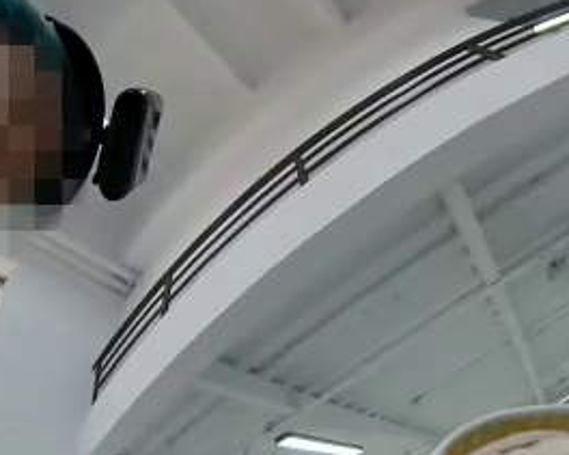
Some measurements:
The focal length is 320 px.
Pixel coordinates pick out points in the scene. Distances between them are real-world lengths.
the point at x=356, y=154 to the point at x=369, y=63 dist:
2.21 metres.
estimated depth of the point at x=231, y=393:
2.25 metres.
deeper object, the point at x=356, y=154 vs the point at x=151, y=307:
The point at x=151, y=307.
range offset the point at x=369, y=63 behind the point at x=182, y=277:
0.50 metres.
